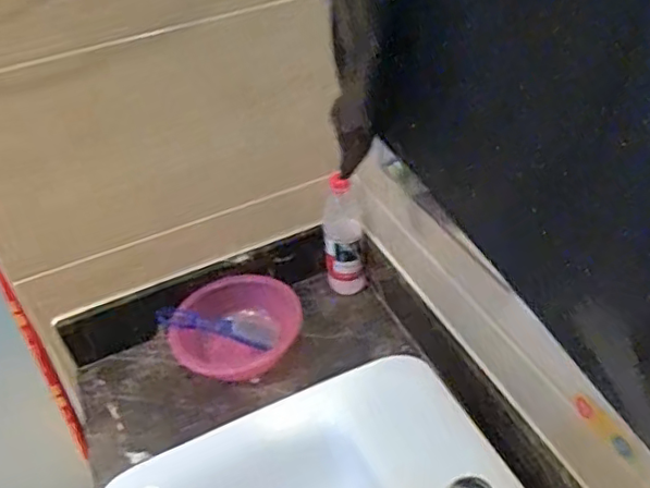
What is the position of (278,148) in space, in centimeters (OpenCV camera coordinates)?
(-7.3, -14.9, 97.1)

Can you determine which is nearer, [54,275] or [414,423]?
[414,423]

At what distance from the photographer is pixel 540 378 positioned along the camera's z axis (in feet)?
2.495

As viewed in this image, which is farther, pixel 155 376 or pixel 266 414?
pixel 155 376

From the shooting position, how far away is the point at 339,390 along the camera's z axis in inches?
31.69

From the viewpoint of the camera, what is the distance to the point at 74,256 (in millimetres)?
939

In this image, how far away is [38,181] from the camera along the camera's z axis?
0.876 m

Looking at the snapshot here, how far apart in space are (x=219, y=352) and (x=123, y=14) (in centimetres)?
49.7

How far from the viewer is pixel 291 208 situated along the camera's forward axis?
1.019m

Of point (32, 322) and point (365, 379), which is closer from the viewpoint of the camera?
point (365, 379)

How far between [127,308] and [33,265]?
0.156 meters

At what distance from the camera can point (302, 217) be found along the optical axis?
40.71 inches

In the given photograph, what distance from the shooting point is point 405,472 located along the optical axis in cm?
77.5

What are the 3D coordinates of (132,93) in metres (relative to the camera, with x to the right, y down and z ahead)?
(-0.261, -0.205, 0.850)

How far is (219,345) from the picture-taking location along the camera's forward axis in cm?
97.1

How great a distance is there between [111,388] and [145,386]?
0.175 ft

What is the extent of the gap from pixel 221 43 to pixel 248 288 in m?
0.388

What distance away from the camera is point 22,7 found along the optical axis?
710 mm

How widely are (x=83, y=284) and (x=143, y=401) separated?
199 mm

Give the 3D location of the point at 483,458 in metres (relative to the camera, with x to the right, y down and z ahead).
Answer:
(0.193, 0.259, 0.752)

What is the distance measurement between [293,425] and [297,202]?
0.372m
